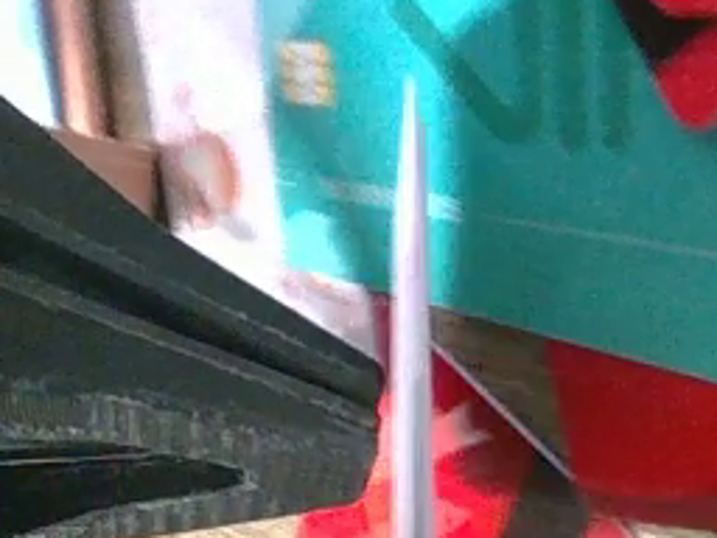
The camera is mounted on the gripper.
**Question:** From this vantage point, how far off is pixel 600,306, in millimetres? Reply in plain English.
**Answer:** Pixel 600,306 lies at roughly 114 millimetres from the camera.

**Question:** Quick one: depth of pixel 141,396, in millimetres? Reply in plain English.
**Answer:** Pixel 141,396 has a depth from the camera of 115 millimetres.

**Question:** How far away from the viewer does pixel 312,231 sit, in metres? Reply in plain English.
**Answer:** The estimated depth of pixel 312,231 from the camera is 0.156 metres.

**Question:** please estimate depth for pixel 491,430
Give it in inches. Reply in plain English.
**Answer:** From the viewpoint of this photo, pixel 491,430 is 5.3 inches away.

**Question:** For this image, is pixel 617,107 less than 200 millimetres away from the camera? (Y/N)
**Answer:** Y

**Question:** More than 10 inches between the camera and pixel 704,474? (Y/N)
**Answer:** N

